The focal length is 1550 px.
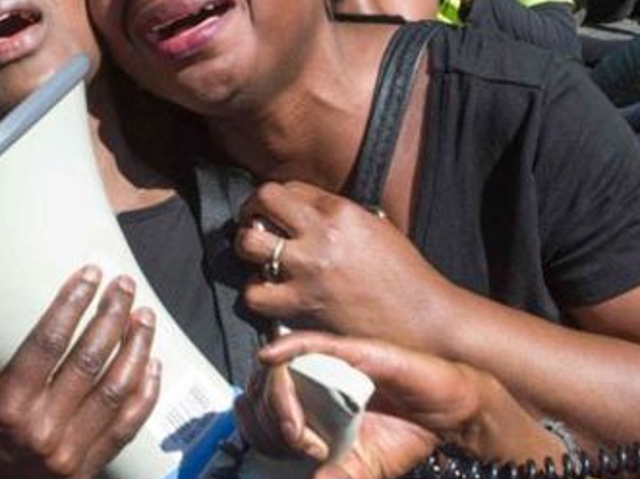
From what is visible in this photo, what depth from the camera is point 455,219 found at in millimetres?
1920

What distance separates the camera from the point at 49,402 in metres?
1.53

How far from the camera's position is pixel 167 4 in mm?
1883

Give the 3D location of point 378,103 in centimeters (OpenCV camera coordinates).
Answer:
(7, -17, 195)

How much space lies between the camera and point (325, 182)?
79.7 inches

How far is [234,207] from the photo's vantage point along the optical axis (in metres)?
2.02

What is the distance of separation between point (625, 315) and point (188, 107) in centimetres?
59

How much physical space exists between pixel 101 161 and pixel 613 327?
27.8 inches

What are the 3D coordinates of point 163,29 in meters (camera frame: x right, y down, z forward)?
(-0.19, -0.26, 1.89)

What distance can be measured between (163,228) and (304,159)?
0.21m

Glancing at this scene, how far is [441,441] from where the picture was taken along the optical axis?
5.43ft

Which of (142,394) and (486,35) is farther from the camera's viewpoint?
(486,35)

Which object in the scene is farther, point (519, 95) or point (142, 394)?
point (519, 95)

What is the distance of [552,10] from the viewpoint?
4611mm

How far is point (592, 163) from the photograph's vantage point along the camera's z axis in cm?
187

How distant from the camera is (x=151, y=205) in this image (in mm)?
2064

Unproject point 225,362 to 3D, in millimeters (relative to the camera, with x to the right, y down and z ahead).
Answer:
(-117, 150, 1905)

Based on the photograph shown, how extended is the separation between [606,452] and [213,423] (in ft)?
1.53

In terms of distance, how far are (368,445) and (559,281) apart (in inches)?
17.5

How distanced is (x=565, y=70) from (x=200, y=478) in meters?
0.71
